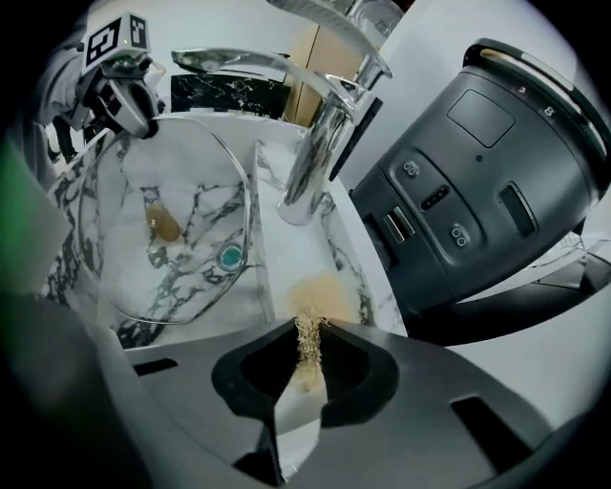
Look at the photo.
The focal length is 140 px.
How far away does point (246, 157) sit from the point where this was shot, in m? 0.28 m.
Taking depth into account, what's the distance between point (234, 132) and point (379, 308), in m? 0.37 m.
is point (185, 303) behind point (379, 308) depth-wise Yes.
